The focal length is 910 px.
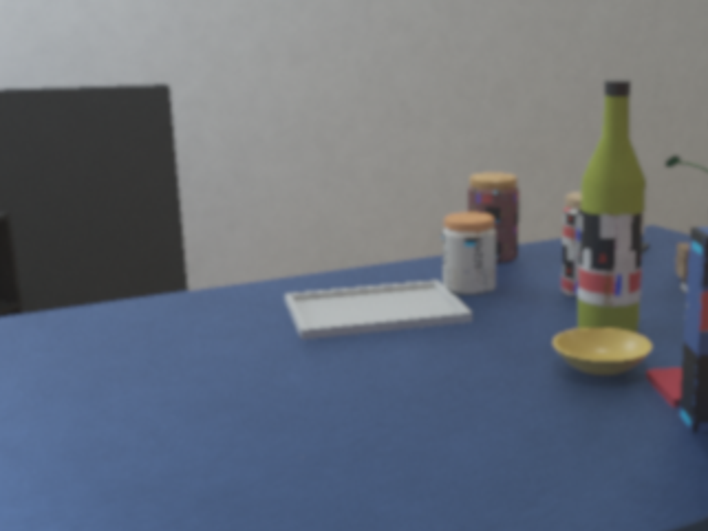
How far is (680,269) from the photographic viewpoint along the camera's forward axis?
1307mm

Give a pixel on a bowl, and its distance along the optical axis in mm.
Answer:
[601,349], 1004 mm

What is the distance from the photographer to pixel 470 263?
1.238 meters

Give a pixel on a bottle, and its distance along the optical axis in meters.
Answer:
[612,223], 1.030 meters

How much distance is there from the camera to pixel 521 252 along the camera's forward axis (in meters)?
1.485

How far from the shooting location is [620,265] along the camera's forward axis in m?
1.041

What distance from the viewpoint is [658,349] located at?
40.05 inches

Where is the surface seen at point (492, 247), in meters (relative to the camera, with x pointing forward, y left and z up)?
(1.249, -0.192, 0.025)

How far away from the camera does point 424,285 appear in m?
1.281

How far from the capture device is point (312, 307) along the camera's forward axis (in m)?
1.223

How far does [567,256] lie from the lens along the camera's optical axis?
3.991ft
